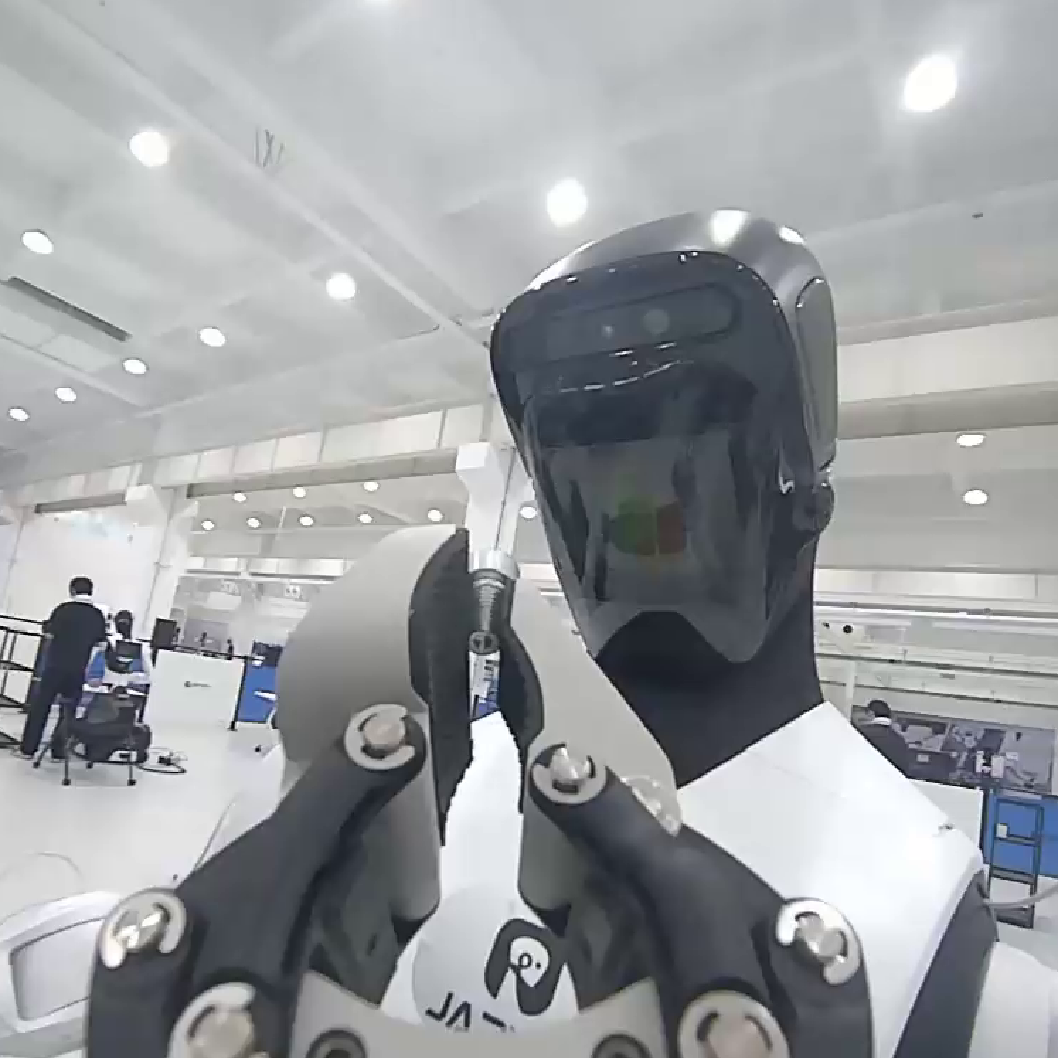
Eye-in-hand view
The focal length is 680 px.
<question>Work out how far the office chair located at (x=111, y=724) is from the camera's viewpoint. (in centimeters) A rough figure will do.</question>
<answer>About 528 cm from the camera.</answer>
